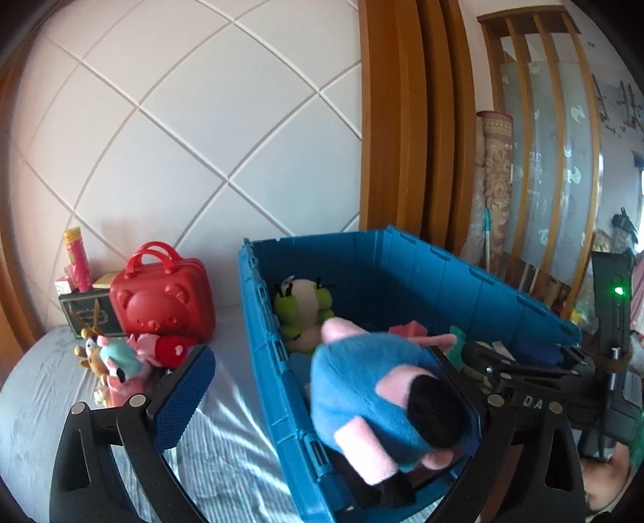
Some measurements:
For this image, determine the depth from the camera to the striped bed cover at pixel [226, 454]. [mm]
~353 millimeters

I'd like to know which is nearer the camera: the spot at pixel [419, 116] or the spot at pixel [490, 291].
the spot at pixel [490, 291]

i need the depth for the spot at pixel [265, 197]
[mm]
~756 millimeters

